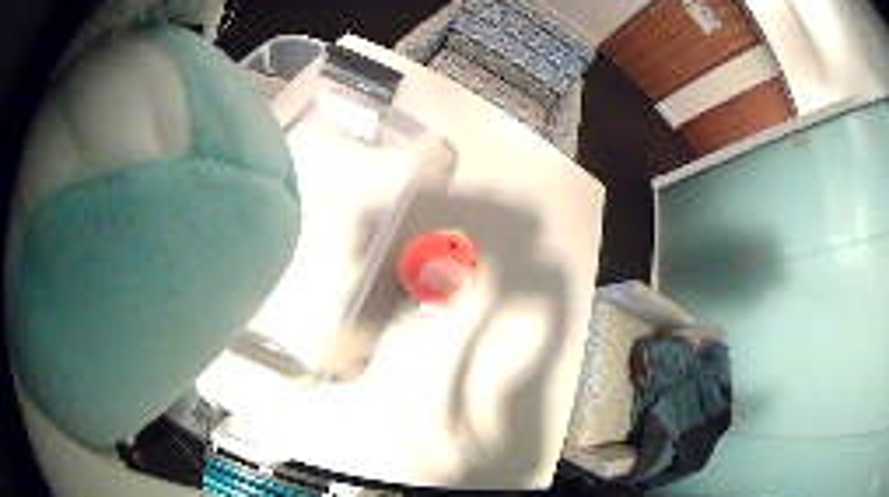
Measured from the camera, the round red toy located at (439,260) is 349mm away.
The width across the round red toy located at (439,260) works out to 113mm.
